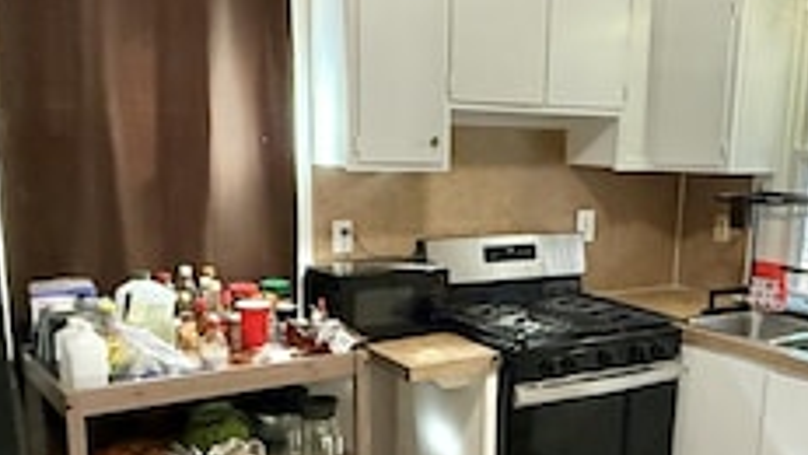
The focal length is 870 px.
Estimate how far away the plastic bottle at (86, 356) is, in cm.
202.1
